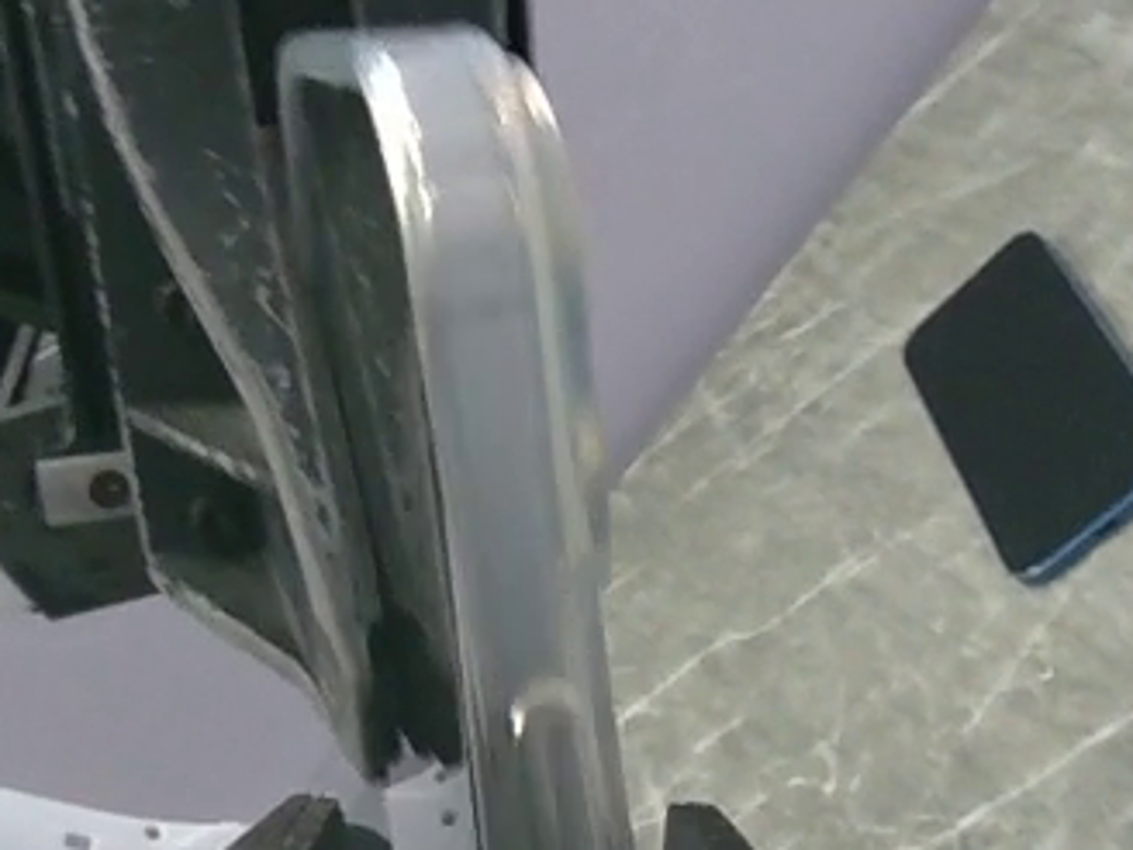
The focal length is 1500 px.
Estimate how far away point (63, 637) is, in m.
0.775
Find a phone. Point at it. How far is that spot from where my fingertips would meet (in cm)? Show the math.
Where the fingertips would meet: at (497, 831), depth ≈ 14.9 cm
Phone: at (1062, 440), depth ≈ 51.8 cm
Forward = object depth − fingertip depth = 51.8 − 14.9 = 36.9 cm
Right of the fingertips ≈ 18.1 cm
Down from the fingertips ≈ -8.9 cm
Total distance = √(forward² + right² + down²) = √(36.9² + 18.1² + (-8.9)²) = 42.1 cm
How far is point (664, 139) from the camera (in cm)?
71.6
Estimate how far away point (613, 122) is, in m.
0.705
